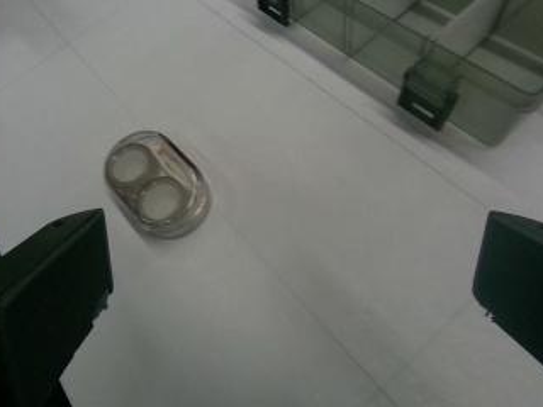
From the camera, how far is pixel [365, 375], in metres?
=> 0.151
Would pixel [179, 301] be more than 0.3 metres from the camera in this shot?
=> no
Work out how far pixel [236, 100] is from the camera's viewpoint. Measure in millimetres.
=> 222
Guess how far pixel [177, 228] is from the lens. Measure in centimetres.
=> 18.1
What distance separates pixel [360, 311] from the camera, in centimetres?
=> 16.2
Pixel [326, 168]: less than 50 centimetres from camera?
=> yes
